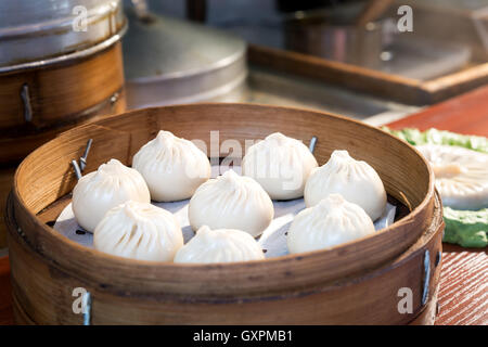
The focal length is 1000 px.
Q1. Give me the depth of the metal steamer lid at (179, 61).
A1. Around 129.1cm

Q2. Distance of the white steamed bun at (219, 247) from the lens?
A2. Around 64.1cm

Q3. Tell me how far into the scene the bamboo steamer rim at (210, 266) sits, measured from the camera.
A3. Around 59.5cm

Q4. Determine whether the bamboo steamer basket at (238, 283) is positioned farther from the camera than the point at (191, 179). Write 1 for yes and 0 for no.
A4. 0

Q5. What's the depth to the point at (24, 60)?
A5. Around 86.1cm

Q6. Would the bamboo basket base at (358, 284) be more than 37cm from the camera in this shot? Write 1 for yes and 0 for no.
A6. 1

